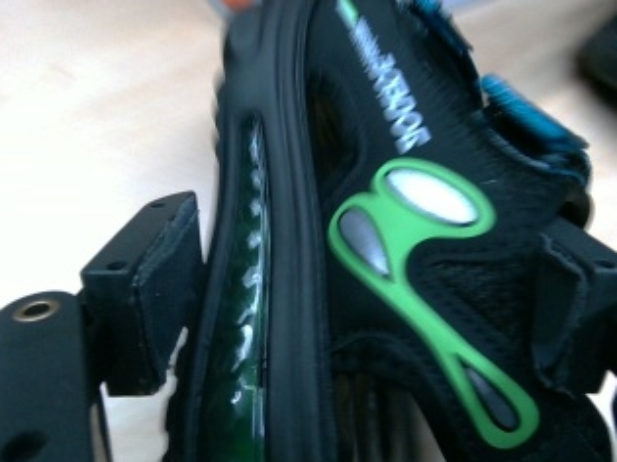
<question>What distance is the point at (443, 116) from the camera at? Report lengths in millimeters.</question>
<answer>102</answer>
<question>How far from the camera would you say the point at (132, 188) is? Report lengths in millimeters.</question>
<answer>176</answer>
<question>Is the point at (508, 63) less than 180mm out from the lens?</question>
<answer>No.</answer>
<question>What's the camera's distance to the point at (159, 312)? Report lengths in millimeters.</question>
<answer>79</answer>
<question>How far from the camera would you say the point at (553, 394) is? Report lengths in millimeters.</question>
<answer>76</answer>
